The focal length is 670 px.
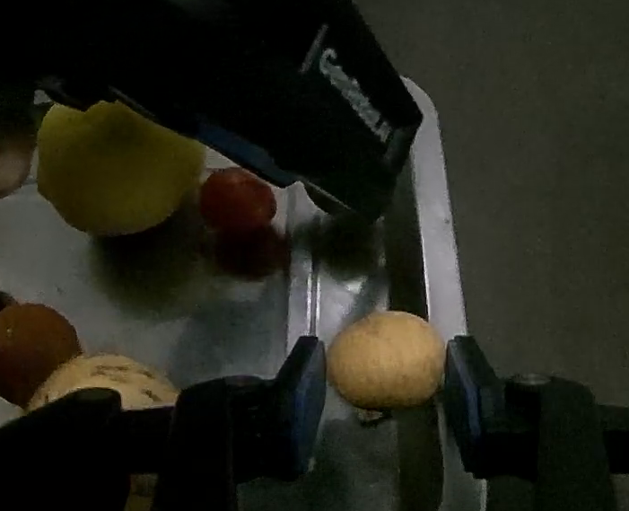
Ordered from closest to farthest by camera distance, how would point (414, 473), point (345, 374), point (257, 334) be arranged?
point (345, 374) < point (414, 473) < point (257, 334)

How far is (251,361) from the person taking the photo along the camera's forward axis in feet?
0.727

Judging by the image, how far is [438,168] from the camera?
0.802ft

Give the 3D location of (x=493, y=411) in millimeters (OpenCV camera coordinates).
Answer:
(27, 25, 99)

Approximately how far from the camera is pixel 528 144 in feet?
0.852

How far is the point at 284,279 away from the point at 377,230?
38 mm

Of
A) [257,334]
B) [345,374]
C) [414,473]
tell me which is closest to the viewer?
[345,374]

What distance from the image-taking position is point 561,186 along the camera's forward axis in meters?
0.245

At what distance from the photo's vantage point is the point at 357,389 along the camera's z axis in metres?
0.130

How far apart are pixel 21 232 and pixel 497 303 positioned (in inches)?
7.72

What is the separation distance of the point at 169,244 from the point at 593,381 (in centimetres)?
16.1

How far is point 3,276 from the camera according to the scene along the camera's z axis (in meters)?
0.257

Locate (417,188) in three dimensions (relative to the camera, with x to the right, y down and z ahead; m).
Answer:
(0.037, -0.024, 0.238)

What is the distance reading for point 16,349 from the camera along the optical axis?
0.187 m

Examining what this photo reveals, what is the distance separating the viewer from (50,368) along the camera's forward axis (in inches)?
7.43

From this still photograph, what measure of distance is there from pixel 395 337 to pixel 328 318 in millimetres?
98

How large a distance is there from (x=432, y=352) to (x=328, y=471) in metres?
0.083

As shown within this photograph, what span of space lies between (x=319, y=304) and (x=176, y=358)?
0.053m

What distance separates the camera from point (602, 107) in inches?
10.43

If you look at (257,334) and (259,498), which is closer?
(259,498)

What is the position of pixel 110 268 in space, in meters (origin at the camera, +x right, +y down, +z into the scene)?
(-0.079, 0.006, 0.252)
